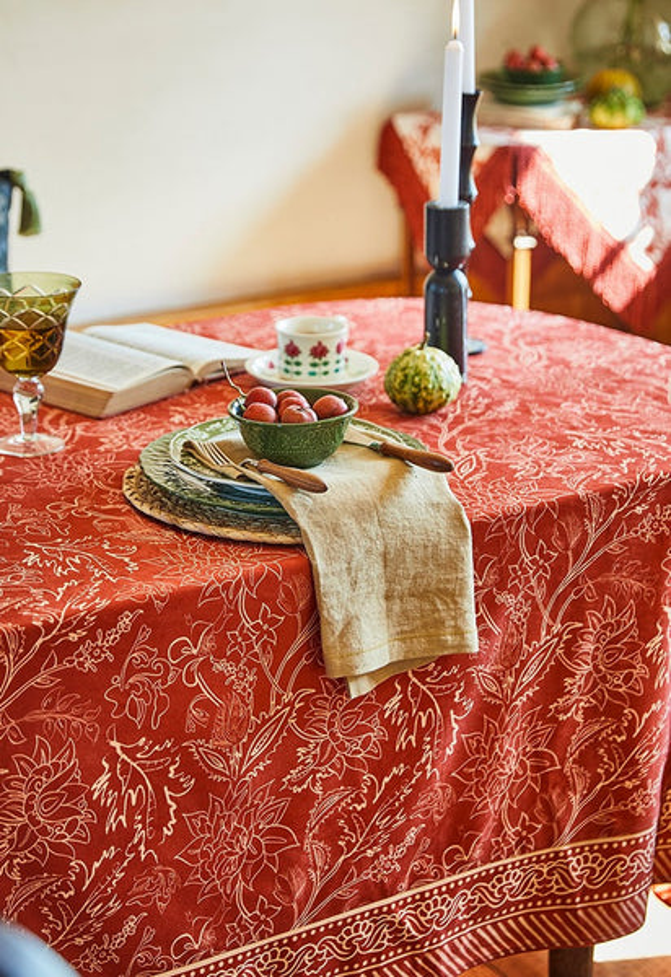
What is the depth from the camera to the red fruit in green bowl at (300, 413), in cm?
120.0
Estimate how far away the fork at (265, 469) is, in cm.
118.9
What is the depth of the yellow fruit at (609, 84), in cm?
314.3
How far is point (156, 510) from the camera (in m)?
1.156
